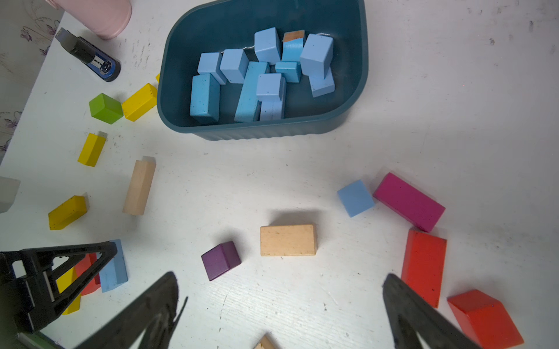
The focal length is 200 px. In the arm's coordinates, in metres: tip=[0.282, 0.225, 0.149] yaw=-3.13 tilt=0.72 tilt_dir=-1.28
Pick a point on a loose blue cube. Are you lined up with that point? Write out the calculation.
Loose blue cube: pixel (355, 198)
Going straight down, the gripper lands at: (307, 251)
Offset right in the image ~ 0.052 m
Offset up in the image ~ 0.051 m
Image right, in the arm's axes = (cos(yaw), sin(yaw)) = (cos(-3.13), sin(-3.13)) = (-1.000, -0.012)
Image up, in the arm's axes = (-sin(yaw), cos(yaw)) = (0.012, -1.000)
Move = offset right * image right + offset up * image up = 0.052 * (-1.000, -0.012) + 0.051 * (0.012, -1.000) = (-0.051, -0.052) m
Goal = tip + move = (0.282, 0.225) + (-0.051, -0.052) = (0.231, 0.173) m
Distance to move = sqrt((-0.051)**2 + (-0.052)**2) = 0.073 m
Lined up (within 0.02 m)? 0.073 >= 0.02, so no
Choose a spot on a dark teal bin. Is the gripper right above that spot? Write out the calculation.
Dark teal bin: pixel (354, 99)
Going straight down, the gripper lands at: (307, 251)
Offset right in the image ~ 0.052 m
Offset up in the image ~ 0.131 m
Image right, in the arm's axes = (cos(yaw), sin(yaw)) = (cos(-3.13), sin(-3.13)) = (-1.000, -0.012)
Image up, in the arm's axes = (-sin(yaw), cos(yaw)) = (0.012, -1.000)
Move = offset right * image right + offset up * image up = 0.052 * (-1.000, -0.012) + 0.131 * (0.012, -1.000) = (-0.050, -0.132) m
Goal = tip + move = (0.282, 0.225) + (-0.050, -0.132) = (0.232, 0.093) m
Distance to move = sqrt((-0.050)**2 + (-0.132)**2) = 0.141 m
Lined up (within 0.02 m)? 0.141 >= 0.02, so no
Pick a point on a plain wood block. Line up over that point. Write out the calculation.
Plain wood block: pixel (287, 240)
Going straight down, the gripper lands at: (307, 251)
Offset right in the image ~ -0.021 m
Offset up in the image ~ 0.009 m
Image right, in the arm's axes = (cos(yaw), sin(yaw)) = (cos(-3.13), sin(-3.13)) = (-1.000, -0.012)
Image up, in the arm's axes = (-sin(yaw), cos(yaw)) = (0.012, -1.000)
Move = offset right * image right + offset up * image up = -0.021 * (-1.000, -0.012) + 0.009 * (0.012, -1.000) = (0.021, -0.009) m
Goal = tip + move = (0.282, 0.225) + (0.021, -0.009) = (0.303, 0.216) m
Distance to move = sqrt(0.021**2 + (-0.009)**2) = 0.023 m
Lined up before moving (within 0.02 m)? 0.023 >= 0.02, so no
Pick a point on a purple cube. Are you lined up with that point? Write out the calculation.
Purple cube: pixel (221, 260)
Going straight down, the gripper lands at: (307, 251)
Offset right in the image ~ -0.098 m
Offset up in the image ~ -0.012 m
Image right, in the arm's axes = (cos(yaw), sin(yaw)) = (cos(-3.13), sin(-3.13)) = (-1.000, -0.012)
Image up, in the arm's axes = (-sin(yaw), cos(yaw)) = (0.012, -1.000)
Move = offset right * image right + offset up * image up = -0.098 * (-1.000, -0.012) + (-0.012) * (0.012, -1.000) = (0.098, 0.013) m
Goal = tip + move = (0.282, 0.225) + (0.098, 0.013) = (0.380, 0.238) m
Distance to move = sqrt(0.098**2 + 0.013**2) = 0.099 m
Lined up (within 0.02 m)? 0.099 >= 0.02, so no
